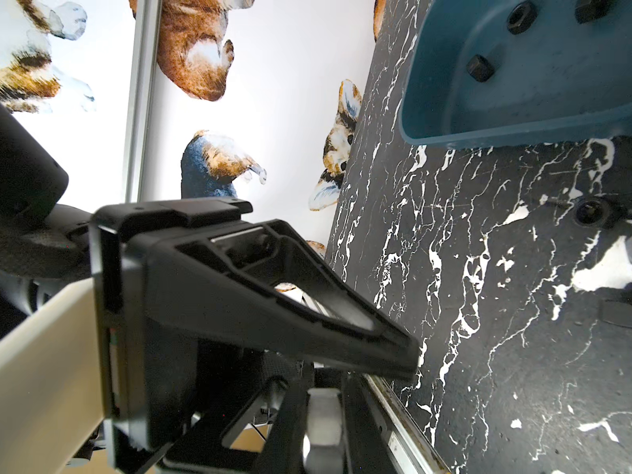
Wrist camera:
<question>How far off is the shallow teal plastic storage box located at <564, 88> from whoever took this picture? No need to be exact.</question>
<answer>About 8 inches.</answer>
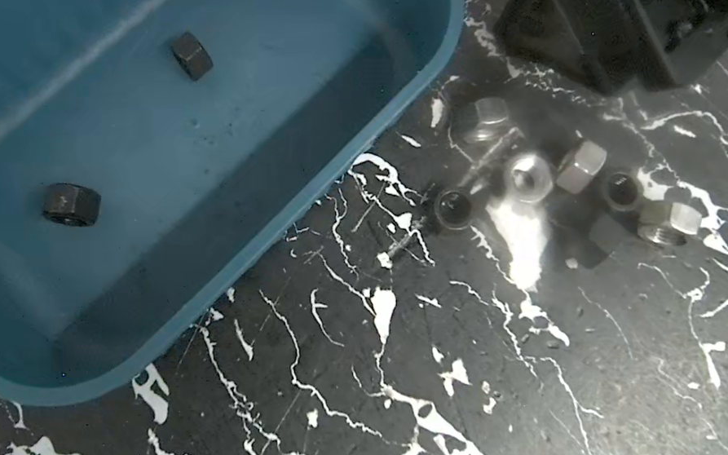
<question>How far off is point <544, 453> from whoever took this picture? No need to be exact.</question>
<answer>About 10 inches.</answer>
